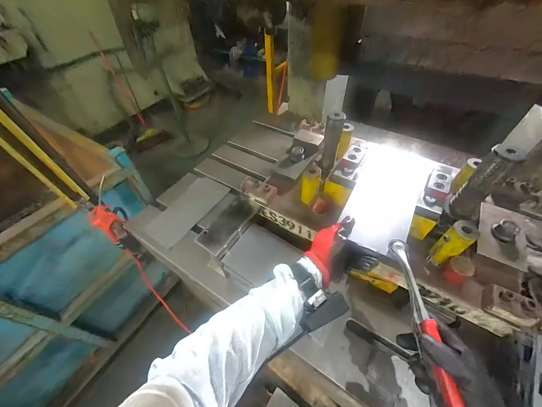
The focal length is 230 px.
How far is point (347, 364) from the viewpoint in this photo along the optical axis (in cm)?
48.0

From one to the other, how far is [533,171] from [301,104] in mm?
824

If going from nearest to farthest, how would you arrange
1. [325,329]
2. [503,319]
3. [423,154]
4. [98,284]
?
[503,319]
[325,329]
[98,284]
[423,154]

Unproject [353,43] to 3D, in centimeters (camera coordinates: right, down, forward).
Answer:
(12.4, -24.0, 35.0)

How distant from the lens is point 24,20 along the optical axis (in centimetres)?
178.4

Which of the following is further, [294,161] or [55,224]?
[55,224]

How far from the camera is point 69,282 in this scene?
0.956 m

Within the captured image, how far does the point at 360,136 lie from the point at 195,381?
133.6cm

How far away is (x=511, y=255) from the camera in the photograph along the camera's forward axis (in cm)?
45.4

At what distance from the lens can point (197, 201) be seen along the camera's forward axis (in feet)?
2.659

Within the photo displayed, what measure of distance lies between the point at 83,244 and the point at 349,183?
103.8 centimetres

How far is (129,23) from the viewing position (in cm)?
178.2

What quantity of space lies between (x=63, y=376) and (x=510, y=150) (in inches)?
69.87

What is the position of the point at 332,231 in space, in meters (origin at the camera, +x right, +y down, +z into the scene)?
(0.105, 0.048, 0.402)

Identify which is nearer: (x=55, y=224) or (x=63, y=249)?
(x=55, y=224)

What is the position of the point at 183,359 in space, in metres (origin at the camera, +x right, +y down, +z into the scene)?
(-0.096, 0.172, 0.257)

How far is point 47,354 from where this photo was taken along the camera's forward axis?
1.010 meters

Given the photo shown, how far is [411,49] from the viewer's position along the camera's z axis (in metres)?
0.315

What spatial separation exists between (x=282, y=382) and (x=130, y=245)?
94.0 cm

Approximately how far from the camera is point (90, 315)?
108.0 centimetres

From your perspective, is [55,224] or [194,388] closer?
[194,388]

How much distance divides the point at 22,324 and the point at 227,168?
3.058 feet

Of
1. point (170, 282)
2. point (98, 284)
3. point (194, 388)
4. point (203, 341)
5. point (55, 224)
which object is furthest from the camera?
point (170, 282)
